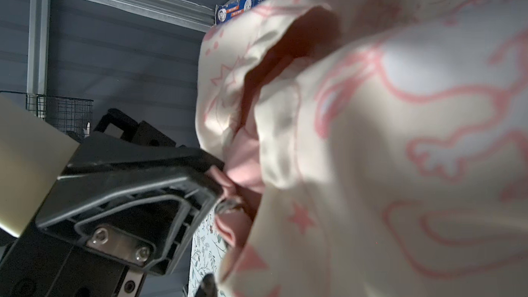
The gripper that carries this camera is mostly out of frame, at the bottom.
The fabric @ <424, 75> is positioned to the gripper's right.
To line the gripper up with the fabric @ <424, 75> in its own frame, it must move 78 millimeters up.
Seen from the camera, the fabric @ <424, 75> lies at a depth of 43 millimeters.
